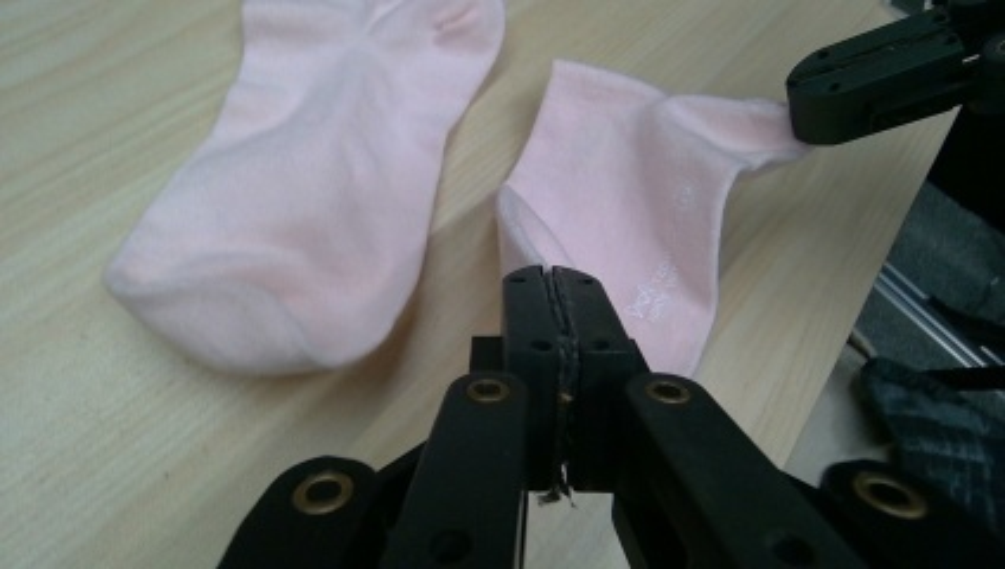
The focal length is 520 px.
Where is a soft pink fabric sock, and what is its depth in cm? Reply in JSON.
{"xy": [266, 264], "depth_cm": 15.2}
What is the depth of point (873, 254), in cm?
22.1
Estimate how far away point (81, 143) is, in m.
0.154
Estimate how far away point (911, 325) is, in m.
0.936
